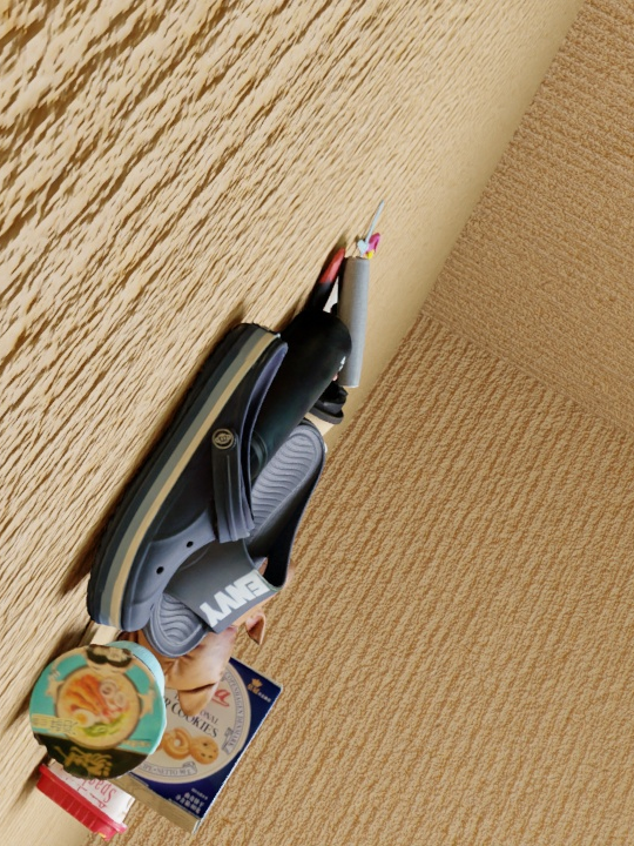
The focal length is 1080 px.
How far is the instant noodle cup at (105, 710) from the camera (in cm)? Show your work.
Opposite edges: (96, 643), (96, 779)
Physical size across the view ~ 11.7 cm
Apparent size = 779 - 643 = 136 px
Depth = focal length * physical size / apparent size = 1080 * 11.7 / 136 = 92.9 cm
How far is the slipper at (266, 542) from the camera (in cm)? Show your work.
Opposite edges: (325, 447), (160, 654)
Physical size across the view ~ 25.3 cm
Apparent size = sqrt((325 - 160)**2 + (654 - 447)**2) = 265 px
Depth = focal length * physical size / apparent size = 1080 * 25.3 / 265 = 103.1 cm
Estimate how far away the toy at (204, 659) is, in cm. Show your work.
Opposite edges: (121, 637), (264, 608)
Physical size across the view ~ 15.5 cm
Apparent size = sqrt((264 - 121)**2 + (637 - 608)**2) = 146 px
Depth = focal length * physical size / apparent size = 1080 * 15.5 / 146 = 114.7 cm
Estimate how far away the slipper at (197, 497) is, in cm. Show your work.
Opposite edges: (283, 339), (105, 626)
Physical size across the view ~ 25.3 cm
Apparent size = sqrt((283 - 105)**2 + (626 - 339)**2) = 338 px
Depth = focal length * physical size / apparent size = 1080 * 25.3 / 338 = 80.8 cm
